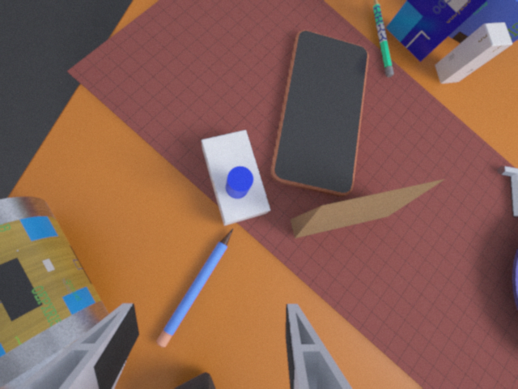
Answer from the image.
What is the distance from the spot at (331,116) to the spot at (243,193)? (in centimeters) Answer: 12.2 centimetres
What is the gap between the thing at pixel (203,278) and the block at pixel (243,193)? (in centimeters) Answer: 0.4 centimetres
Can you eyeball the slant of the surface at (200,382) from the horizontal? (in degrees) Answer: 90°
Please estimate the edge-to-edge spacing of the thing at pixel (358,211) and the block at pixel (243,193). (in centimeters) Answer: 2.2 centimetres
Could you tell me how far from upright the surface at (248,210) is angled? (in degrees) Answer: 89°
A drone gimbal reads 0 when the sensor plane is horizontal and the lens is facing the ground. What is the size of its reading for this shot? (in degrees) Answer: 14°
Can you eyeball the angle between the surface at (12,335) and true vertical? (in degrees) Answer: 85°
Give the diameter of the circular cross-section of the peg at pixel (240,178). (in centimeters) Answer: 1.8 centimetres
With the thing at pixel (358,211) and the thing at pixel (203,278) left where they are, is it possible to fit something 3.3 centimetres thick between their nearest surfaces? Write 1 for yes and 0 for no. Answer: 1
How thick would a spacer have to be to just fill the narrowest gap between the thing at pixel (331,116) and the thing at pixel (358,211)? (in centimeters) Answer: 1.0 centimetres
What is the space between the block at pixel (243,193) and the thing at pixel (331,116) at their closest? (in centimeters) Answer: 1.4 centimetres
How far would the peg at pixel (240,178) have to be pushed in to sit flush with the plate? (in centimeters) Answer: 2.8 centimetres
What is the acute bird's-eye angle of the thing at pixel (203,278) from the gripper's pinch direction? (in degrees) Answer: 59°
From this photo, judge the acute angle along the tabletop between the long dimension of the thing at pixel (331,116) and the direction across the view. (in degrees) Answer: 79°
